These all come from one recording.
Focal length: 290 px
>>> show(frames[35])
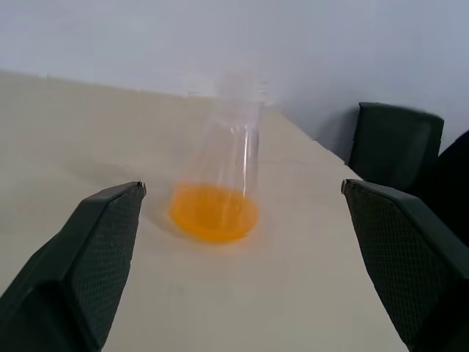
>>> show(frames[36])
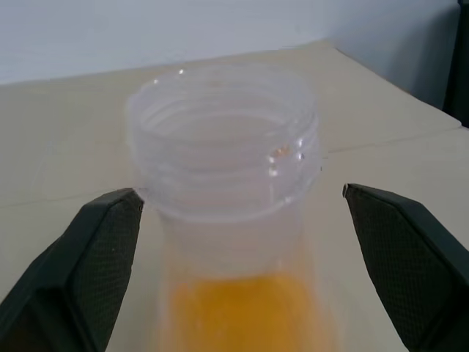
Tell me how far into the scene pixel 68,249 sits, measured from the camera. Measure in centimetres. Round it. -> 6
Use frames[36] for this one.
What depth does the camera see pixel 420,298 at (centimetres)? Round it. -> 7
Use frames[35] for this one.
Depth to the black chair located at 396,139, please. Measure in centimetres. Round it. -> 86
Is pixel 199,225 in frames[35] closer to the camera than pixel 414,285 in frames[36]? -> No.
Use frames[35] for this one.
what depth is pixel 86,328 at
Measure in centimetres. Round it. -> 6
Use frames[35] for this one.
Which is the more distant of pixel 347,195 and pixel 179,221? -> pixel 179,221
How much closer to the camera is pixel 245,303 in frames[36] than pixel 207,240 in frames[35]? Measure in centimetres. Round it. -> 11
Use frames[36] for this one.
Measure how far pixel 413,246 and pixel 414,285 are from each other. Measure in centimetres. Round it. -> 1
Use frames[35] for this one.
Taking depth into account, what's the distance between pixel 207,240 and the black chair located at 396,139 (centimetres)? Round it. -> 79
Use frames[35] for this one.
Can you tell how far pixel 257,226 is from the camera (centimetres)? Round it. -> 32
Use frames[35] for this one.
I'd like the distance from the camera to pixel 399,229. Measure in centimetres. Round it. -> 7
